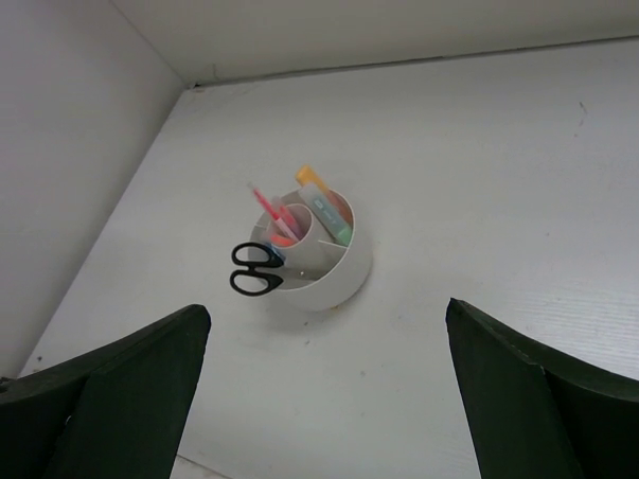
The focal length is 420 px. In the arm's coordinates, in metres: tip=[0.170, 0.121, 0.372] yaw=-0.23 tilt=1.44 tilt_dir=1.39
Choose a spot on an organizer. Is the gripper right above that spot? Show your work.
Organizer: pixel (314, 253)
Spot straight below the gripper: (465, 445)
Offset right in the image ≈ -0.129 m
Offset up in the image ≈ 0.205 m
Image right, in the arm's axes = (cos(yaw), sin(yaw)) = (cos(-0.23), sin(-0.23)) = (0.974, -0.228)
Image up, in the arm's axes = (-sin(yaw), cos(yaw)) = (0.228, 0.974)
Move = offset right · image right + offset up · image up = -0.129 · (0.974, -0.228) + 0.205 · (0.228, 0.974) = (-0.079, 0.229) m
Target = tip + move = (0.170, 0.121) + (-0.079, 0.229) = (0.091, 0.350) m
Length of the move = √((-0.079)² + 0.229²) = 0.242 m
Lined up (within 0.02 m)? 0.242 ≥ 0.02, so no
